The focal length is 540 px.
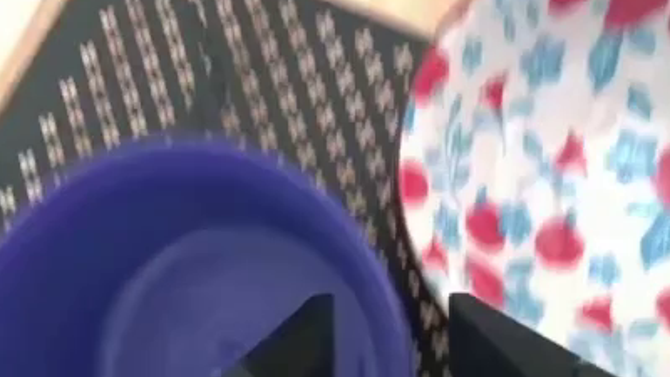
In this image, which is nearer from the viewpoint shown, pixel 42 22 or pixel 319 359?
pixel 319 359

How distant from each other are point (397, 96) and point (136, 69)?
101 millimetres

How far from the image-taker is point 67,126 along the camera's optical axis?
21.2 centimetres

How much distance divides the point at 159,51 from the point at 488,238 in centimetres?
14.4

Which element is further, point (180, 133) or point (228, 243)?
point (180, 133)

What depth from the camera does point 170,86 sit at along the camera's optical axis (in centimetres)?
21.0

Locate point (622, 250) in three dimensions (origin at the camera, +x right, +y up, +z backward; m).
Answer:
(0.081, -0.018, -0.150)

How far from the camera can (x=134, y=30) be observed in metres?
0.22

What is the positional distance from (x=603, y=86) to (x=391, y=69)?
0.251ft

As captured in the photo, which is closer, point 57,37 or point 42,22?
point 57,37

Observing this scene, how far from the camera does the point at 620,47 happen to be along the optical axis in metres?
0.15

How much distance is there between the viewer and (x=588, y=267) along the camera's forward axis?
0.492 ft

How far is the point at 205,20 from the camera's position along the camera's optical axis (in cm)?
21.5

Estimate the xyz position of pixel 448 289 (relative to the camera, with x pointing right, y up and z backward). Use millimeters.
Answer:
(27, -24, -127)

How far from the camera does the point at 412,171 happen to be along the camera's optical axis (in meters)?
0.13

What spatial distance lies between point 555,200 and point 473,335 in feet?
0.28

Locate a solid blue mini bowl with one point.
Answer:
[166, 315]

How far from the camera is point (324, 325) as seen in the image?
0.09m
